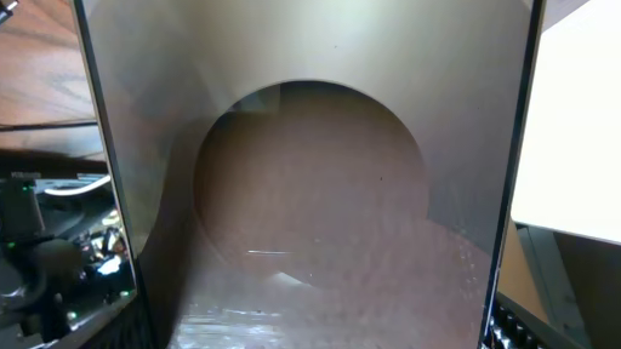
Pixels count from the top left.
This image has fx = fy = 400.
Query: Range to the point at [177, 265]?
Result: 8.5 cm
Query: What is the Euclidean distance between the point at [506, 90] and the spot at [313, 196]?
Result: 4.1 cm
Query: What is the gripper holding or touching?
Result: Can't tell; no clear grip is visible
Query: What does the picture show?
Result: A close view of a shiny grey and brownish panel with a large circular shape, with wood grain and dark equipment to the left and a bright white object to the right.
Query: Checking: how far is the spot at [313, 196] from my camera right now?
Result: 7.8 cm
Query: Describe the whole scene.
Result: A glossy, dark-edged panel with a large round shape in its middle fills most of the view. On the left are a wood-grain surface and a dark area with a white curved strip and small green lights. On the right is a bright white shape with a rounded corner, above a darker area.
